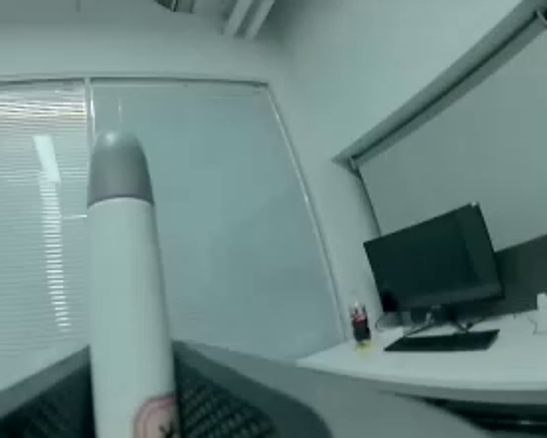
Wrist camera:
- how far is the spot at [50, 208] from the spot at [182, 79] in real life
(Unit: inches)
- 41.0 in.
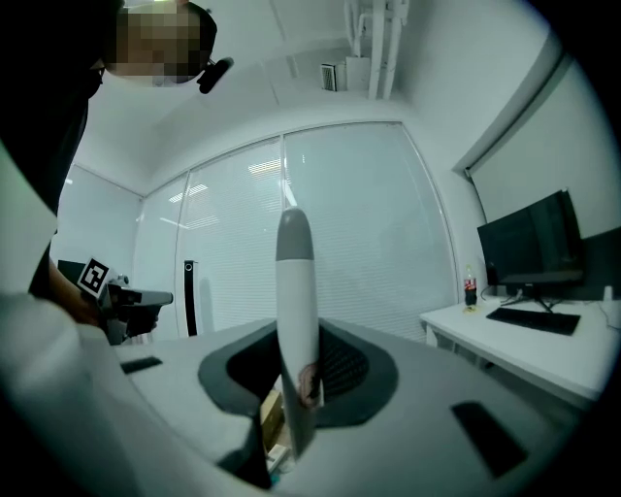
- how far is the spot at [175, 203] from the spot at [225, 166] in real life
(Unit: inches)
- 28.9 in.
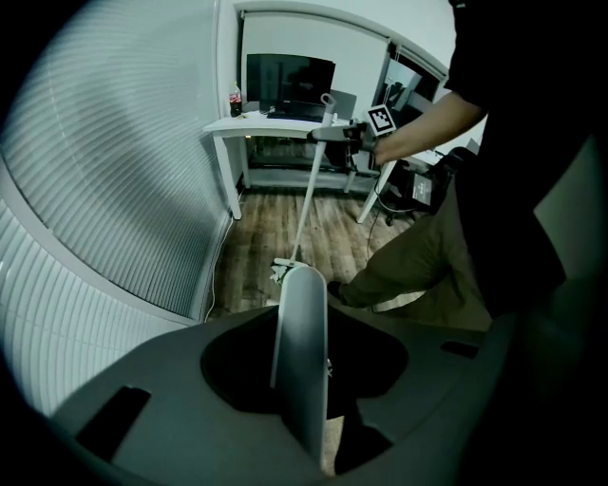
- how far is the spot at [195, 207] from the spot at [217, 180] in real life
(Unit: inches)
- 13.6 in.
